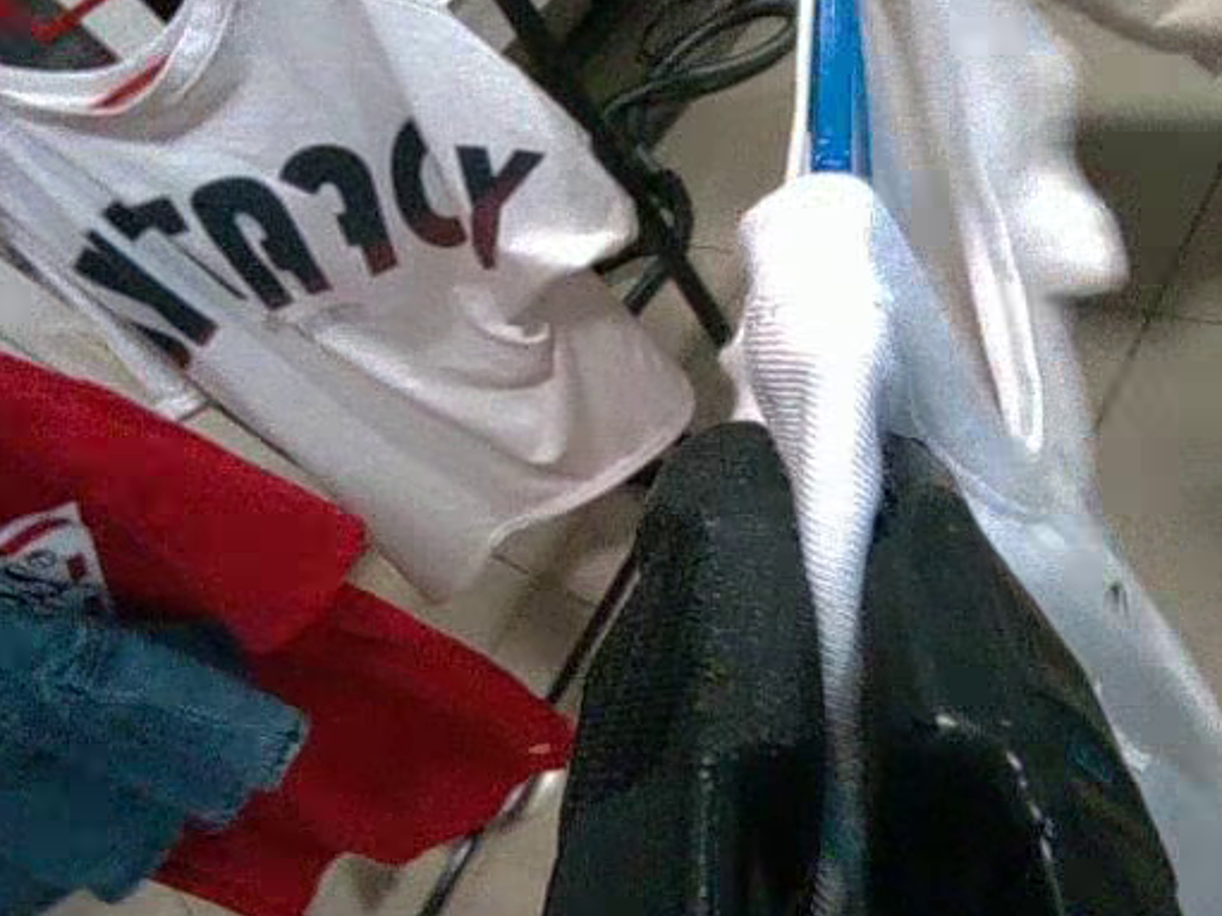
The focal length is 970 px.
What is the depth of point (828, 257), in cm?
7.9
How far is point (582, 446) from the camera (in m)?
0.906
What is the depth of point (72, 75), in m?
0.593
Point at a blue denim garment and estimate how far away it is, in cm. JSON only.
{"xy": [106, 733], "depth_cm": 50.4}
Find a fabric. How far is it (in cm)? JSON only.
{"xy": [340, 214], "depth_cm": 70.0}
